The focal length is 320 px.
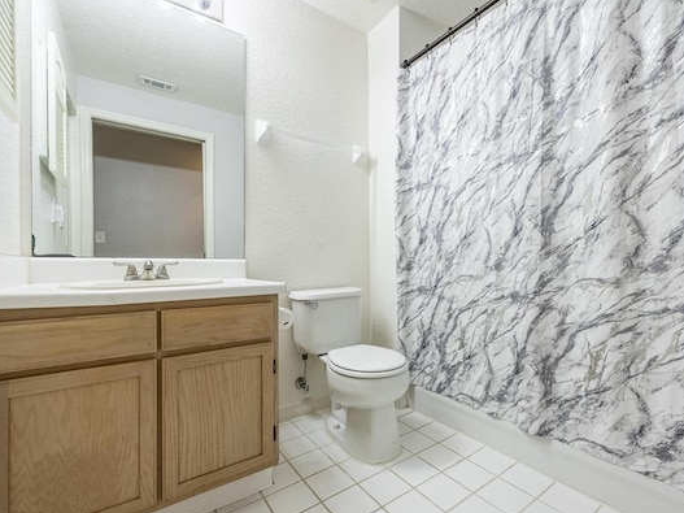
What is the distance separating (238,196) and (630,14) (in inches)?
71.2

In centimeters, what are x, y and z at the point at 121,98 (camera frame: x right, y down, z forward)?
(-98, -71, 158)

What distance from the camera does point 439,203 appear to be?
5.95 ft

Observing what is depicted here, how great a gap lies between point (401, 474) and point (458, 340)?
693 mm

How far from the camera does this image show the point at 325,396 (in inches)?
81.1

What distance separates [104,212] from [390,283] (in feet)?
4.99

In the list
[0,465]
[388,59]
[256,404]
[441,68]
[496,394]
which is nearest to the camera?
[0,465]

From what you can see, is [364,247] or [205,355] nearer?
[205,355]

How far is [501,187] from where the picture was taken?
1483 millimetres

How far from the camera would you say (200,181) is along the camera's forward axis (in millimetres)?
1734

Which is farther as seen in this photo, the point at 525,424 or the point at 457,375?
the point at 457,375

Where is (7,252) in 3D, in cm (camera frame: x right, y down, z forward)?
(-111, -1, 120)

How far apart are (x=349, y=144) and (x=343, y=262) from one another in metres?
0.79

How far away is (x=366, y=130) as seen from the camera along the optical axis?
228 cm

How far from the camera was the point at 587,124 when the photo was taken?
46.4 inches

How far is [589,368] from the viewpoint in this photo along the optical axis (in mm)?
1156

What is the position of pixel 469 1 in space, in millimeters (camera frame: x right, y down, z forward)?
(782, -1542, 1936)

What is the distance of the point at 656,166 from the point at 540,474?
4.31 ft

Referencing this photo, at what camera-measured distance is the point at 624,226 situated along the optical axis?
3.52ft

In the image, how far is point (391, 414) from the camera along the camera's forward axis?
5.03ft

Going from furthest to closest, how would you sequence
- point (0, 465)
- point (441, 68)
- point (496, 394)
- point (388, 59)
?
point (388, 59) > point (441, 68) > point (496, 394) > point (0, 465)

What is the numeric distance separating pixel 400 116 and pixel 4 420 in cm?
210

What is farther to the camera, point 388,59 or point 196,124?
point 388,59
